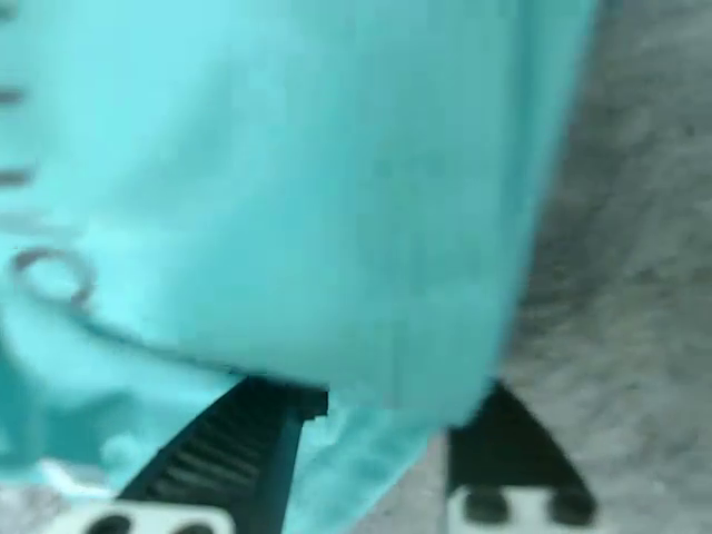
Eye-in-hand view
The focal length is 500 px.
1. Along the viewing direction, how far away is the spot at (612,98)?
about 9.2 cm
2. For this image, determine the depth of the spot at (165,466).
about 8.7 cm
3. Is the spot at (494,443) less than 5.9 cm out from the lens? True or false?
false
4. Please estimate how far the spot at (295,437) lies from the spot at (584,329).
about 6.5 cm
5. Find the distance between the spot at (572,444) and the camera.
about 11.1 cm
